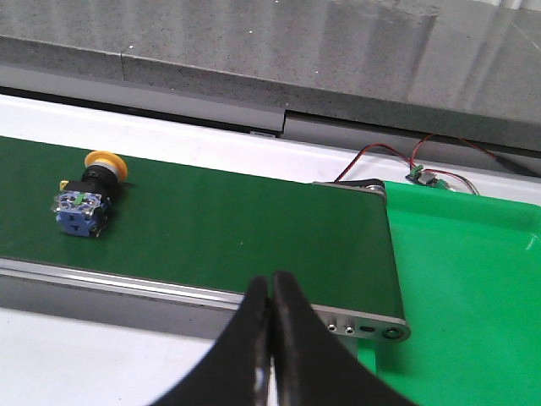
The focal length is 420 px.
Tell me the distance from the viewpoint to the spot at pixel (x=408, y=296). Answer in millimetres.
422 millimetres

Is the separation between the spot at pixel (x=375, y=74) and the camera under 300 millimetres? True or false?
False

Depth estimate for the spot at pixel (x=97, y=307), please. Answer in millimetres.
350 millimetres

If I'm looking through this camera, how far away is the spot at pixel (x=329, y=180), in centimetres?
55.5 centimetres

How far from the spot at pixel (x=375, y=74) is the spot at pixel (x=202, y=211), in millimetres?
359 millimetres

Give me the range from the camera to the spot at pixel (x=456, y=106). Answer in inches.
21.8 inches

